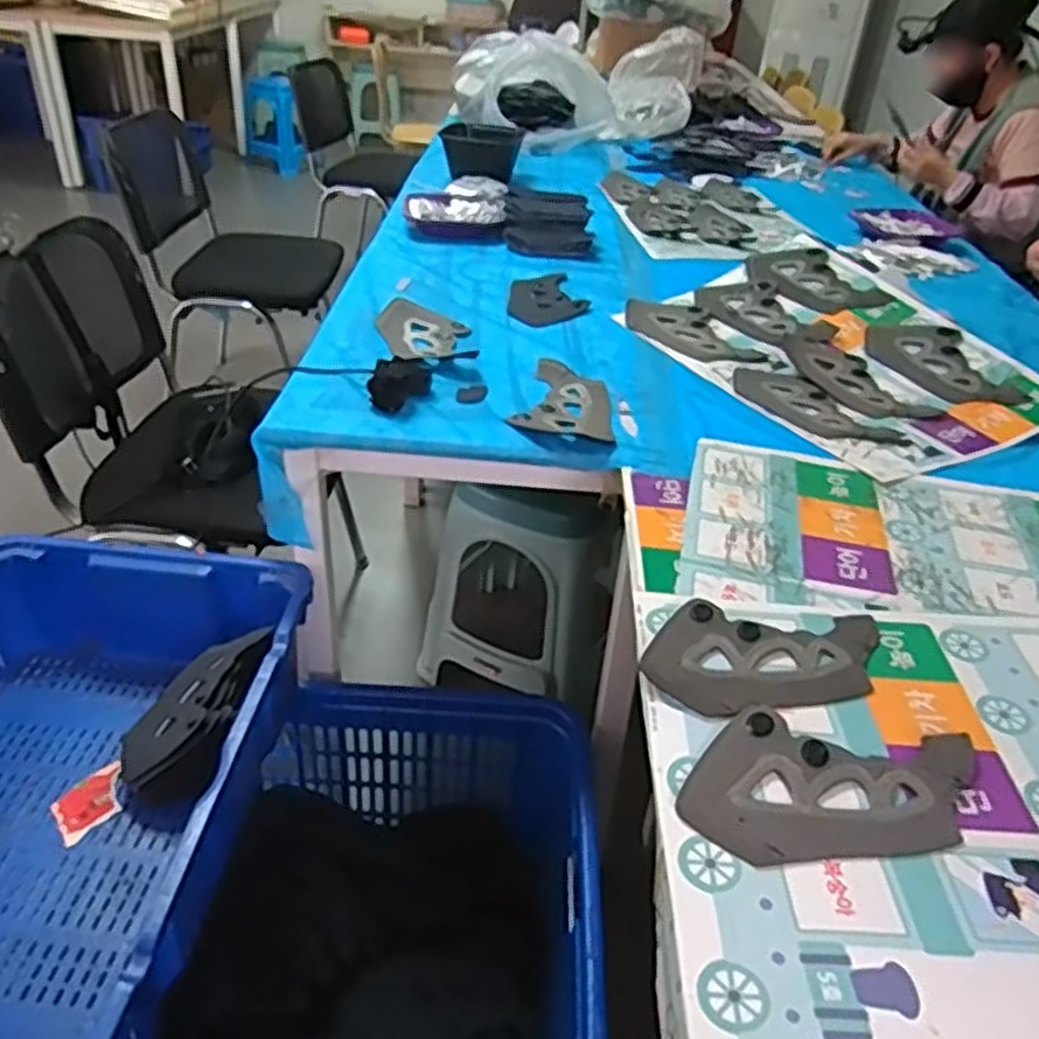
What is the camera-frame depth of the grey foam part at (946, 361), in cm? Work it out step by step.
Edge pixels: (880, 325), (1015, 405)
Real size parallel to the image plane ≈ 21.7 cm
Size in the image = sqrt((1015 - 880)^2 + (405 - 325)^2) = 157 px
Focal length ≈ 850 px
Depth = focal length * real size / size in the image = 850 * 21.7 / 157 = 117.5 cm
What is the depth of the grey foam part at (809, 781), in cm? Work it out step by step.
Edge pixels: (675, 800), (961, 834)
Real size parallel to the image plane ≈ 20.6 cm
Size in the image = sqrt((961 - 675)^2 + (834 - 800)^2) = 288 px
Depth = focal length * real size / size in the image = 850 * 20.6 / 288 = 60.8 cm
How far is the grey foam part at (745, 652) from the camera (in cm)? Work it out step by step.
Edge pixels: (640, 659), (870, 680)
Real size parallel to the image plane ≈ 19.2 cm
Size in the image = sqrt((870 - 640)^2 + (680 - 659)^2) = 231 px
Depth = focal length * real size / size in the image = 850 * 19.2 / 231 = 70.6 cm
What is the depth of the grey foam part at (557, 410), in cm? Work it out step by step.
Edge pixels: (505, 420), (615, 437)
Real size parallel to the image plane ≈ 13.9 cm
Size in the image = sqrt((615 - 505)^2 + (437 - 420)^2) = 111 px
Depth = focal length * real size / size in the image = 850 * 13.9 / 111 = 106.4 cm
